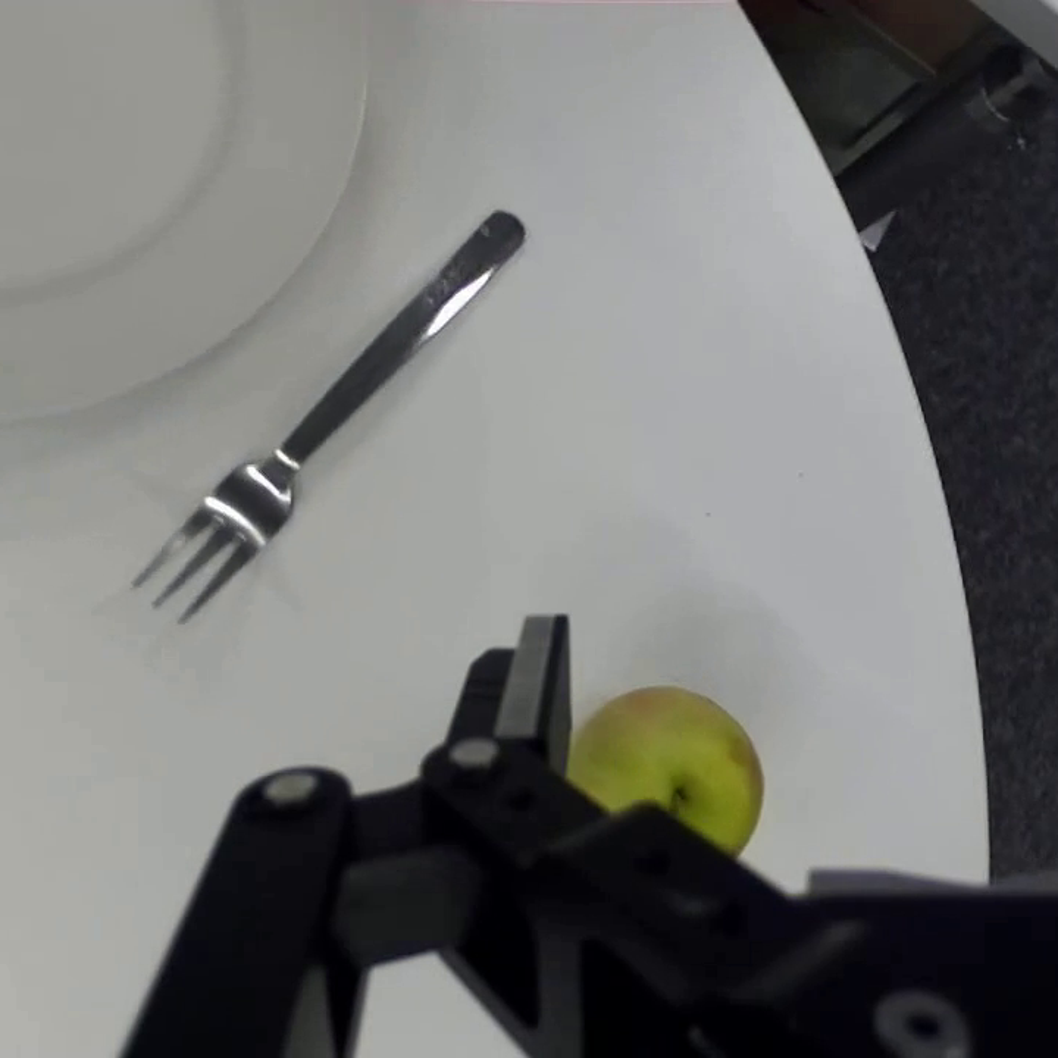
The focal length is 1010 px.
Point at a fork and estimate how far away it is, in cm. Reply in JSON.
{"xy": [247, 509], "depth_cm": 34.9}
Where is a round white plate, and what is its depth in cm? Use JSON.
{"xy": [31, 178], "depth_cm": 32.8}
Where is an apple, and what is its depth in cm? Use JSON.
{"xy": [659, 751], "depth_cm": 33.3}
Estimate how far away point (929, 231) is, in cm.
124.2
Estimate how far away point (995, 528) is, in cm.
125.1
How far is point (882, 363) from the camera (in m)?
0.423
